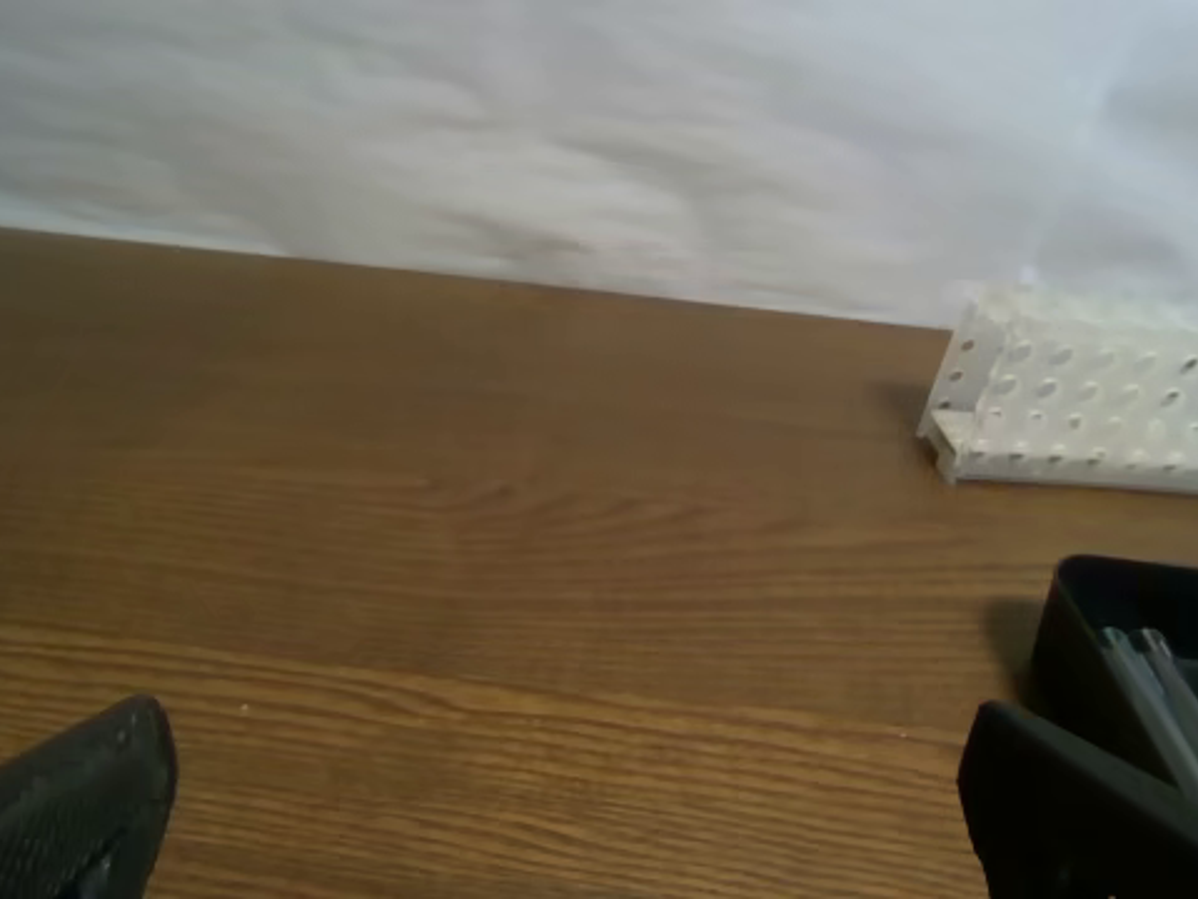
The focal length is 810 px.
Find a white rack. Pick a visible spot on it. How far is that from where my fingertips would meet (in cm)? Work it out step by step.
Where the fingertips would meet: at (564, 750), depth ≈ 9.7 cm
White rack: at (1104, 395), depth ≈ 42.7 cm
Ahead = object depth − fingertip depth = 42.7 − 9.7 = 33.0 cm
Right of the fingertips ≈ 28.7 cm
Down from the fingertips ≈ -6.6 cm
Distance = √(ahead² + right² + down²) = √(33.0² + 28.7² + (-6.6)²) = 44.2 cm
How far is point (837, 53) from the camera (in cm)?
51.7
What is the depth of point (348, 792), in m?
0.260
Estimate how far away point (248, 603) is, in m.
0.325
